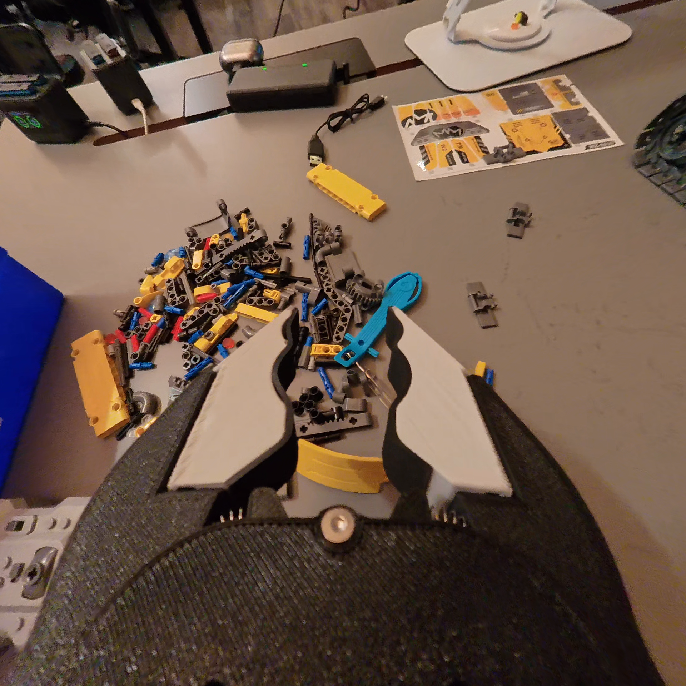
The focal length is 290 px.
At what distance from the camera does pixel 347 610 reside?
0.139 feet

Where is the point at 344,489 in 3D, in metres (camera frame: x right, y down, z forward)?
(0.001, 0.086, 0.169)

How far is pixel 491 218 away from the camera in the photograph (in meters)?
0.248

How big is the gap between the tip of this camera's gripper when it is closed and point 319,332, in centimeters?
6.2

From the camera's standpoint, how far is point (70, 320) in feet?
0.825

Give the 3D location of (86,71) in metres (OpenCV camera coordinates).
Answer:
(-1.903, -2.015, 2.137)

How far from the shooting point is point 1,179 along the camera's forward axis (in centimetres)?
35.4

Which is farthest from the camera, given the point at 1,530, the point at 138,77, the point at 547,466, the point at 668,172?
the point at 138,77

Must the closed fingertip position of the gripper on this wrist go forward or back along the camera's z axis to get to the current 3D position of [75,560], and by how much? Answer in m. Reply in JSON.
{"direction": "back", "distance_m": 0.102}

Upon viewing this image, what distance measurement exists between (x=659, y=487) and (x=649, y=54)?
0.458m

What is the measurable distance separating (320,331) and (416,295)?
7.6cm

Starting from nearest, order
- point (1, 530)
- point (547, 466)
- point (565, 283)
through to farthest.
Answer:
point (547, 466)
point (1, 530)
point (565, 283)

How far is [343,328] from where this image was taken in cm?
21.5

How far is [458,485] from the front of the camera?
0.063 metres

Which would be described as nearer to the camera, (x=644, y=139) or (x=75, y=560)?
(x=75, y=560)

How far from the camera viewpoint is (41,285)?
0.787ft

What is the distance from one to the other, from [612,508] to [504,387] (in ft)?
0.263

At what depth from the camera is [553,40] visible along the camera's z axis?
0.343 m

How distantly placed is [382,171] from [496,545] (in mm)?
315

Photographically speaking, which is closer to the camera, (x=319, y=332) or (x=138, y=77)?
(x=319, y=332)

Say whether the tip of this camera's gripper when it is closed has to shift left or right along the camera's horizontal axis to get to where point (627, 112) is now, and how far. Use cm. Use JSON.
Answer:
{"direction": "right", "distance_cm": 28.0}

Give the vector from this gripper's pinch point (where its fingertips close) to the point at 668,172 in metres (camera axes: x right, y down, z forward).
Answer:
(0.272, -0.128, 0.088)

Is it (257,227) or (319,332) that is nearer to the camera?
(319,332)

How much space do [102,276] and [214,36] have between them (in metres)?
3.050

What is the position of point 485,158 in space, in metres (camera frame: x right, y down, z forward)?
(0.137, -0.178, 0.277)

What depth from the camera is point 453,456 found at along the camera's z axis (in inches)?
2.70

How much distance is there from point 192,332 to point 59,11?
6.507ft
